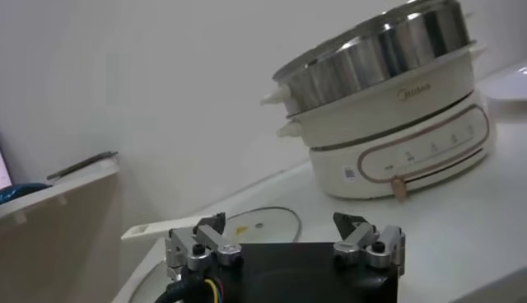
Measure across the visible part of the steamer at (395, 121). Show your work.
Real size: about 20.8 cm
Opposite edges: (348, 30), (428, 184)
Apparent size = sqrt((428 - 348)^2 + (184 - 30)^2) = 174 px
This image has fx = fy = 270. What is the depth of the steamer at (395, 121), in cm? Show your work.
Distance = focal length * real size / apparent size = 270 * 20.8 / 174 = 32.3 cm
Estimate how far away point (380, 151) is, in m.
0.333
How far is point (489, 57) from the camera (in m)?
0.768
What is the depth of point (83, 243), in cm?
77.5
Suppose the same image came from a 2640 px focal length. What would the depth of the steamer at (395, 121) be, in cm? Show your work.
Distance = focal length * real size / apparent size = 2640 * 20.8 / 174 = 315.6 cm
